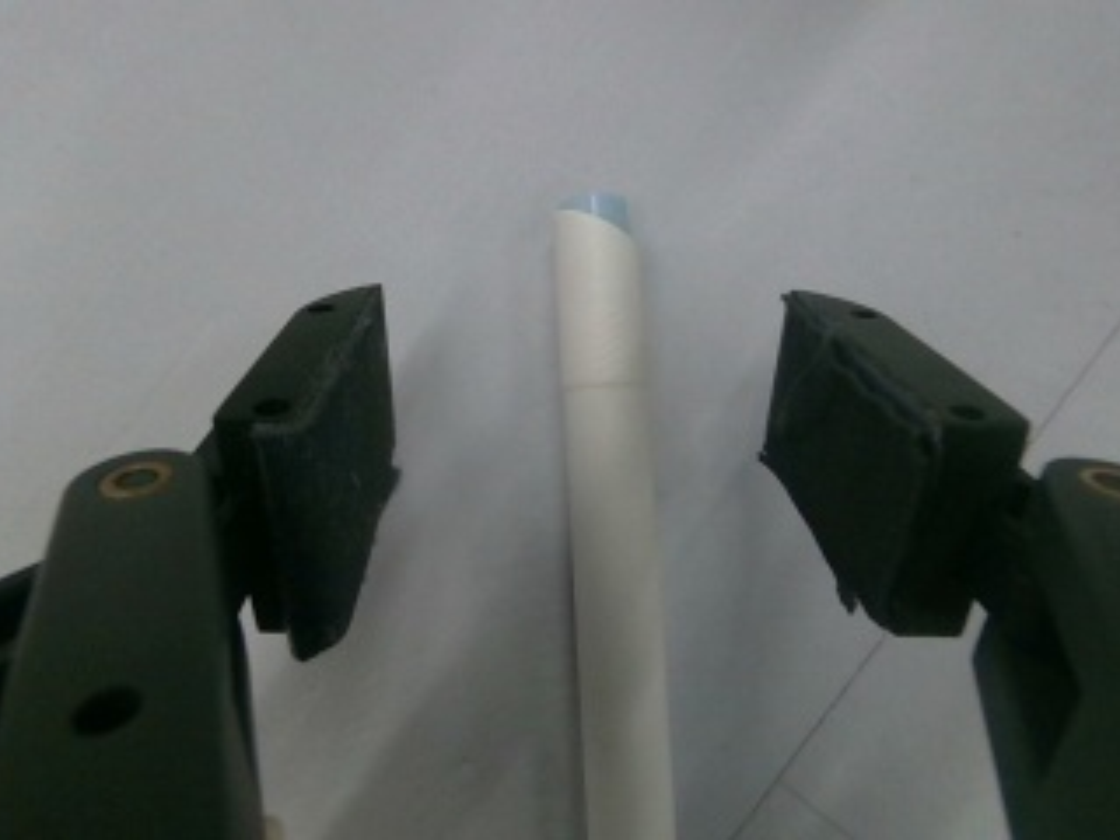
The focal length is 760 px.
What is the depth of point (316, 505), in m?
0.07
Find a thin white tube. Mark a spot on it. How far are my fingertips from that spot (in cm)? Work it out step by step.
Where the fingertips would meet: at (565, 386), depth ≈ 10.8 cm
Thin white tube: at (614, 526), depth ≈ 10.8 cm
Forward = object depth - fingertip depth = 10.8 - 10.8 = 0.0 cm
Right of the fingertips ≈ 0.7 cm
Down from the fingertips ≈ 2.0 cm
Distance = √(forward² + right² + down²) = √(0.0² + 0.7² + 2.0²) = 2.1 cm
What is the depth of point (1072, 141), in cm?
11.9
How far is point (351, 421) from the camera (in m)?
0.09
